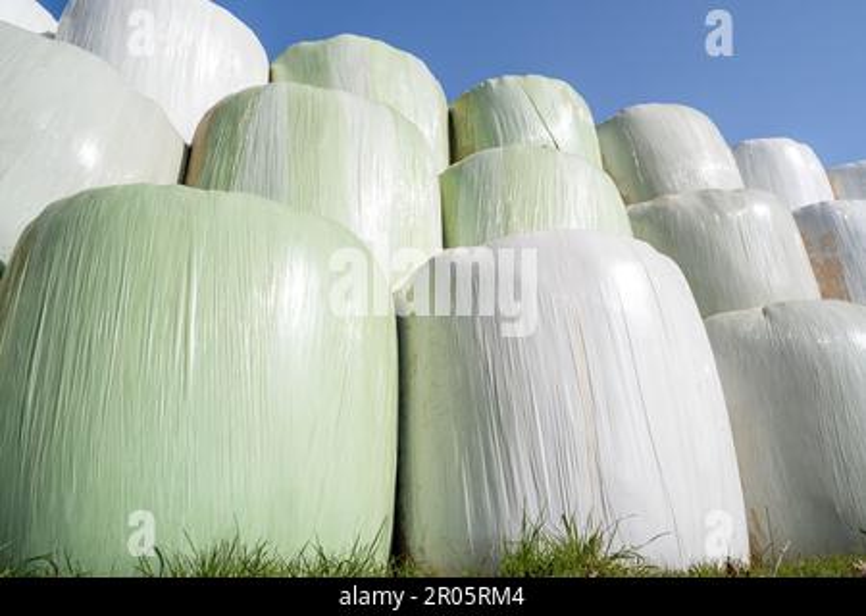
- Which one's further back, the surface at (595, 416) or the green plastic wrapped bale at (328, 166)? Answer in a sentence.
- The green plastic wrapped bale at (328, 166) is farther.
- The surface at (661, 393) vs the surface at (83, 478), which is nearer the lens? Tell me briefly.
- the surface at (83, 478)
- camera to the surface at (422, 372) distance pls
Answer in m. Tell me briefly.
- Estimated at 3.94 m.
